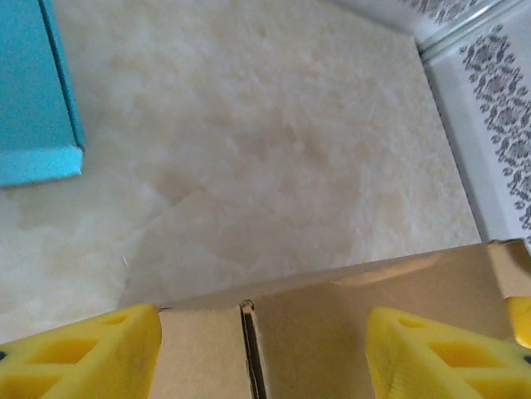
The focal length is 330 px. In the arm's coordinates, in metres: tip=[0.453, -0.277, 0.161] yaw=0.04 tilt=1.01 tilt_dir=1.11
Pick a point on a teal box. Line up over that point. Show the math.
Teal box: at (41, 130)
Spot straight below the gripper: (262, 321)
Gap right in the image ≈ -0.067 m
Gap up in the image ≈ 0.096 m
Image right, in the arm's axes = (cos(yaw), sin(yaw)) = (cos(0.04), sin(0.04)) = (0.999, 0.040)
Image up, in the arm's axes = (-sin(yaw), cos(yaw)) = (-0.040, 0.999)
Move = gap right × image right + gap up × image up = -0.067 × (0.999, 0.040) + 0.096 × (-0.040, 0.999) = (-0.071, 0.093) m
New position = tip + move = (0.453, -0.277) + (-0.071, 0.093) = (0.382, -0.184) m
Length of the move = √((-0.071)² + 0.093²) = 0.117 m
Lined up already (within 0.02 m)? 0.117 ≥ 0.02, so no
